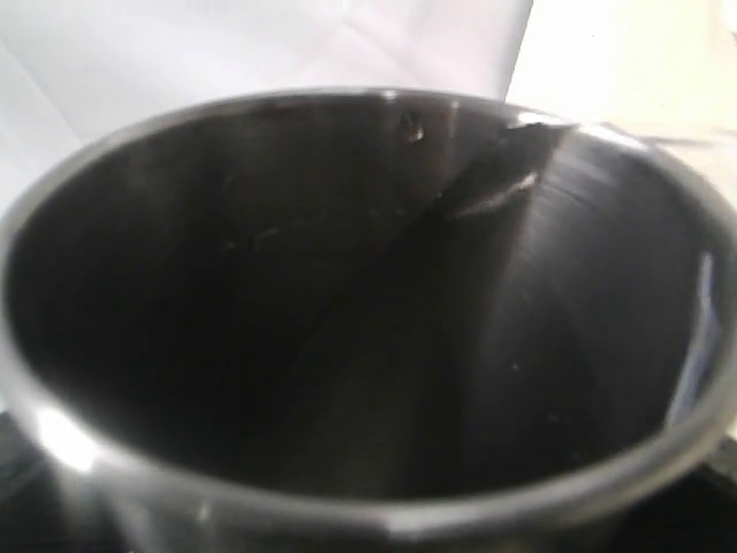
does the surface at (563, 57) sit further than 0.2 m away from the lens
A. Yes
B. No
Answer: A.
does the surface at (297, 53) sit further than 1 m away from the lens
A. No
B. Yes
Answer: A.
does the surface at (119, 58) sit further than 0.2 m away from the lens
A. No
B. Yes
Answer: B.
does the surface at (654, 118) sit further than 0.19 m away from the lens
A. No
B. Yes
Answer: B.
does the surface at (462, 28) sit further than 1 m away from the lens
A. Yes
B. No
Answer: B.
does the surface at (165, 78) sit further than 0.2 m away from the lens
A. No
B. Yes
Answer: B.
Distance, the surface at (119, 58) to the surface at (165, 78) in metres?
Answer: 0.030 m
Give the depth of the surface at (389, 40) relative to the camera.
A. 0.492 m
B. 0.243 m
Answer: A.
